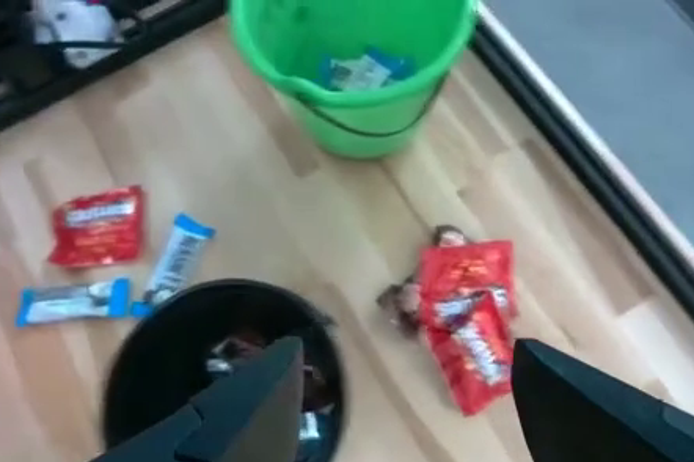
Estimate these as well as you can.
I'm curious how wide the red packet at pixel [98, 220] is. approximately 7.8 centimetres
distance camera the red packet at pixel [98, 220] approximately 44.7 centimetres
